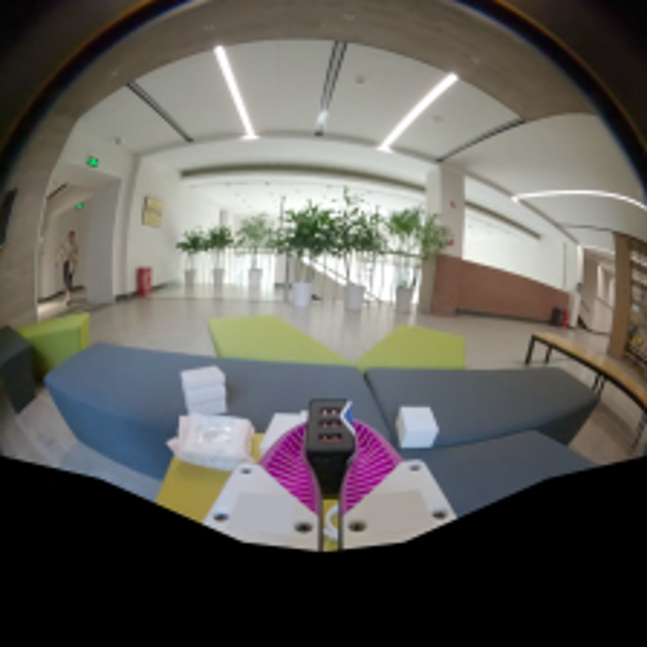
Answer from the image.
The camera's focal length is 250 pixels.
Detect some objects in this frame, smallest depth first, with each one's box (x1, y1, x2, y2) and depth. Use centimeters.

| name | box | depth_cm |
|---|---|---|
| white tissue pack | [168, 413, 254, 471] | 37.8 |
| white box | [260, 410, 306, 456] | 42.0 |
| white box | [396, 407, 439, 448] | 51.9 |
| white tissue pack | [182, 367, 228, 416] | 55.1 |
| white box | [185, 399, 228, 416] | 56.8 |
| blue-gray bench | [367, 367, 598, 448] | 67.6 |
| green ottoman | [208, 315, 352, 364] | 122.6 |
| green ottoman | [358, 326, 465, 370] | 125.5 |
| potted plant | [274, 202, 335, 306] | 367.7 |
| potted plant | [332, 188, 387, 309] | 383.3 |
| potted plant | [387, 208, 451, 315] | 399.2 |
| potted plant | [176, 228, 205, 286] | 514.3 |
| potted plant | [205, 225, 234, 286] | 523.4 |
| potted plant | [237, 214, 274, 286] | 532.6 |

